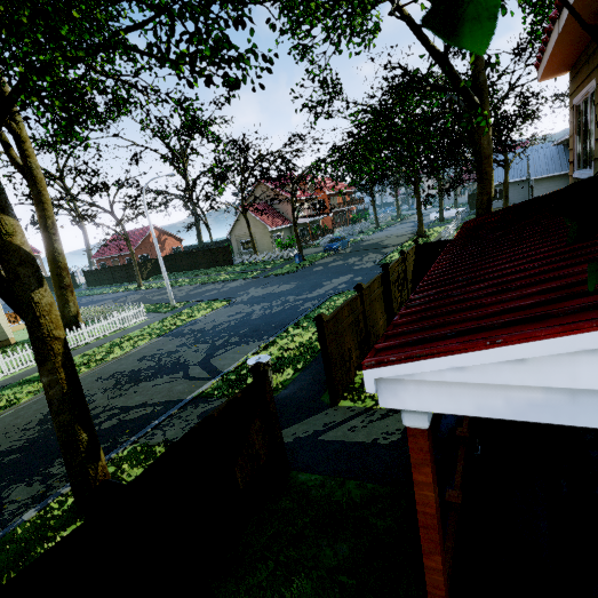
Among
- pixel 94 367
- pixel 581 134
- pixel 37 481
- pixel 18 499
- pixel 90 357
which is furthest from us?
pixel 90 357

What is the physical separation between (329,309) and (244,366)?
235 inches

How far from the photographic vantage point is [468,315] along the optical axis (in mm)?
2405

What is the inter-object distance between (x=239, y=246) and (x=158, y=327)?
27.8 metres

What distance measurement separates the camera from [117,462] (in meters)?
8.15

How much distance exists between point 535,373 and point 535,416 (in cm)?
26

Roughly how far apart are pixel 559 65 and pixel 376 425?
7.56 m

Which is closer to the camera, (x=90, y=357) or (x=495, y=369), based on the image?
(x=495, y=369)

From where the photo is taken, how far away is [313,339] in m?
13.4

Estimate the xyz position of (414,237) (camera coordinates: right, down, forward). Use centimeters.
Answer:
(1178, -626, 3799)

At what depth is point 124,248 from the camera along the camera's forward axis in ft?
185

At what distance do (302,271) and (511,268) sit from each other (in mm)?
27230

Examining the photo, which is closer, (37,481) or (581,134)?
(581,134)

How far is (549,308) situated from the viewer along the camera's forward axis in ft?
6.81

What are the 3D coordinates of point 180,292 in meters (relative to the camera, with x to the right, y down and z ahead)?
(-10.54, -0.56, 32.17)

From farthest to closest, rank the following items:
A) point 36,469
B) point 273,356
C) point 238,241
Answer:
point 238,241 → point 273,356 → point 36,469

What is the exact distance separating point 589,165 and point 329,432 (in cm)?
667

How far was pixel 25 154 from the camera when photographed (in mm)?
21210

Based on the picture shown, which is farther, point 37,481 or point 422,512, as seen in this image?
point 37,481

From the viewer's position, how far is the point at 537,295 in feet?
7.66

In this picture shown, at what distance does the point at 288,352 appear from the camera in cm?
1250

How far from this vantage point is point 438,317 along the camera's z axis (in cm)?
267

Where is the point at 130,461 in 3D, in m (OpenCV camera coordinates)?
(-3.81, 3.69, 8.08)
